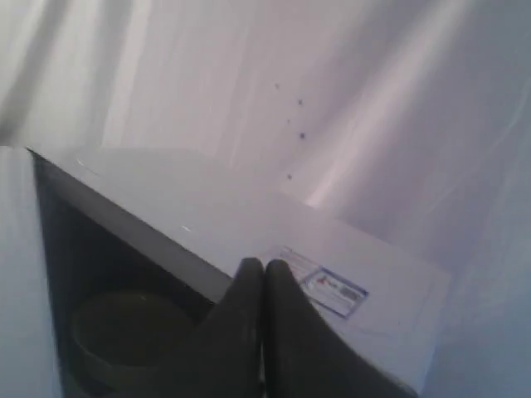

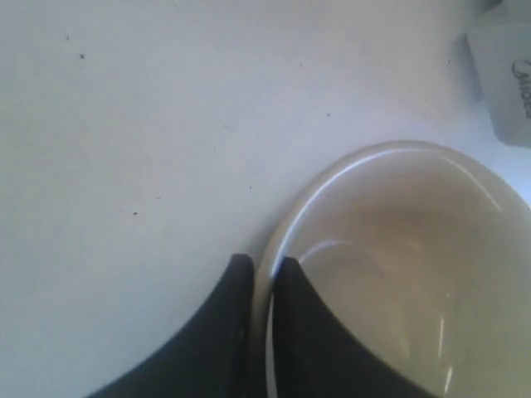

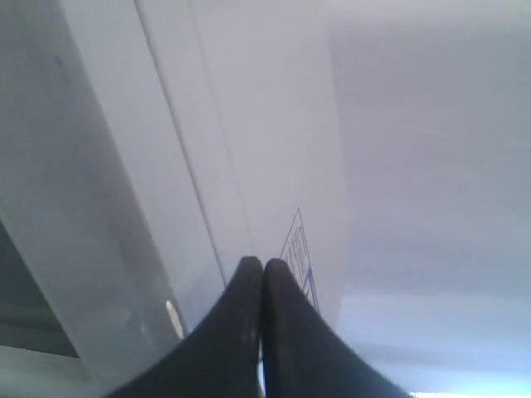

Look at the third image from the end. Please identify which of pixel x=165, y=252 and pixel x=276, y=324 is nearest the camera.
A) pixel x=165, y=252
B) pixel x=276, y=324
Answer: B
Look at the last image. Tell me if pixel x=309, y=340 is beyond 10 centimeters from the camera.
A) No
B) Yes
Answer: A
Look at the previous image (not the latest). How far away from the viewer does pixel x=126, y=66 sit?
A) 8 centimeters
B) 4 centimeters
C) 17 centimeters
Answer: C
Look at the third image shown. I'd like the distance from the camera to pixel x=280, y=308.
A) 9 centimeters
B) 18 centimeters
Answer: A
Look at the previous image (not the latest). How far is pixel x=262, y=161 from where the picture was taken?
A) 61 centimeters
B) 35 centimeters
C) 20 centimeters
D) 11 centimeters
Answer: C
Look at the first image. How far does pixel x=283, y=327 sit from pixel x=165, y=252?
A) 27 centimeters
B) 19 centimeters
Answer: A
